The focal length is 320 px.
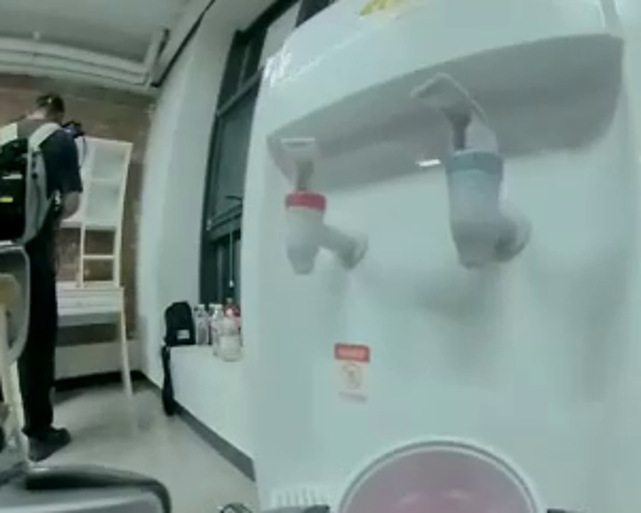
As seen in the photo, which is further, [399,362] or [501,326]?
[399,362]

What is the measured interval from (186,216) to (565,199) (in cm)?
227.3

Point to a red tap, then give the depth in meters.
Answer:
(307, 228), 0.201 meters

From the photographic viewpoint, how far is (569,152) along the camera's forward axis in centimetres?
13.6

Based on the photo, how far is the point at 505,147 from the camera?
0.540ft

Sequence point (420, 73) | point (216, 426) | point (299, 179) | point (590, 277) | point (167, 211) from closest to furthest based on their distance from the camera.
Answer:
point (590, 277), point (420, 73), point (299, 179), point (216, 426), point (167, 211)

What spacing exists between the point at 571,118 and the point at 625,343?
120 millimetres

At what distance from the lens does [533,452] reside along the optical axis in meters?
0.117

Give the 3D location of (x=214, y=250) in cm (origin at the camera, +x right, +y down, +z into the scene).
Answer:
(-68.4, -5.5, 223.5)

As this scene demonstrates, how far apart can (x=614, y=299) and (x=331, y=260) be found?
18.9 centimetres

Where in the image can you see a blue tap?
[478,188]

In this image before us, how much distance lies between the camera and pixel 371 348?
210mm

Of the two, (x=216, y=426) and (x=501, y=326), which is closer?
(x=501, y=326)

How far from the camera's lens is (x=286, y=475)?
0.784 ft

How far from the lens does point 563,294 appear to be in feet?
0.412

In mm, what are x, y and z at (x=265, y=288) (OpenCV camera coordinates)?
(-43, 24, 262)

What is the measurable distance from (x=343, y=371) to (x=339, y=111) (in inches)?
6.98

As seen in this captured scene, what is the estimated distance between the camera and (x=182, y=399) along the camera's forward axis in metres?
1.617

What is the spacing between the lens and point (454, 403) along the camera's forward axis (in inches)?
6.24
